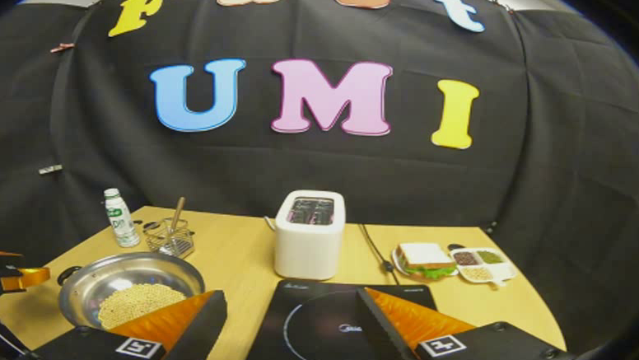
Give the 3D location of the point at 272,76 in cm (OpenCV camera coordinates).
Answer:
(-13.2, -36.4, 68.8)

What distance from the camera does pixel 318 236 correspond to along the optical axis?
0.404 m

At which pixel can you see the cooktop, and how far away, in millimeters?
(322, 352), 238 millimeters

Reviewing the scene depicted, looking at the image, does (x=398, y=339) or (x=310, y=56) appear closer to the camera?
(x=398, y=339)

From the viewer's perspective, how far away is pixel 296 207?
50.6cm

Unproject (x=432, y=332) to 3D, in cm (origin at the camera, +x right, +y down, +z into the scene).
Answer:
(5.3, 7.1, 7.8)

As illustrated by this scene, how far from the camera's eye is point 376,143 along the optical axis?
2.473 feet

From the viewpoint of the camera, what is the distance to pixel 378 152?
0.764m

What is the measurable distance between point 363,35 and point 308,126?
0.398 meters

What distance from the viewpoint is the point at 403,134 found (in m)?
0.740

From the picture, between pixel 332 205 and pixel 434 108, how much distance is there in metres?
0.514

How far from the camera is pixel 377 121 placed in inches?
28.70

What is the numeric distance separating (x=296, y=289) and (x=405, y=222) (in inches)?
22.70

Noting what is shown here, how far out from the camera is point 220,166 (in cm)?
79.5

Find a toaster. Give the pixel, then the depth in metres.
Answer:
[310, 233], 0.404 metres

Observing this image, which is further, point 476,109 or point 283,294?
point 476,109

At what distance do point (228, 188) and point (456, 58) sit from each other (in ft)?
3.195

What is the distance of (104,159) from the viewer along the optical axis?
2.274ft

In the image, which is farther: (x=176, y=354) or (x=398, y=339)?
(x=398, y=339)

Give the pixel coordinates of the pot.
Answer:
[128,291]
